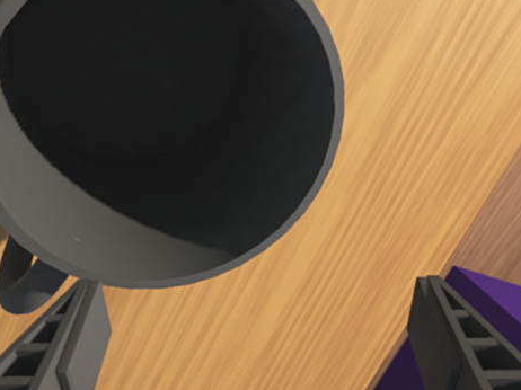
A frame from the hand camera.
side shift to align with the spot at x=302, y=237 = right 0.9 inches
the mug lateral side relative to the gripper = left
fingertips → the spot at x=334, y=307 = 7.8 inches
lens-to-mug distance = 8.3 inches
